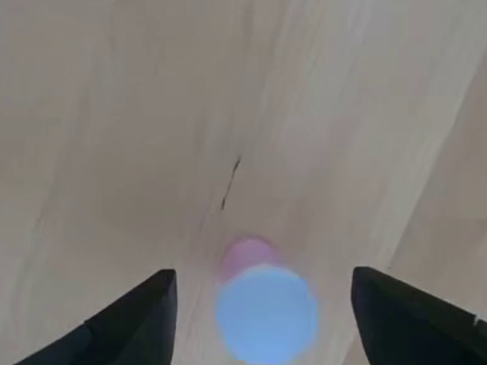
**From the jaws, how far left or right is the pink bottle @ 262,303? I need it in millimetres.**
1 mm left

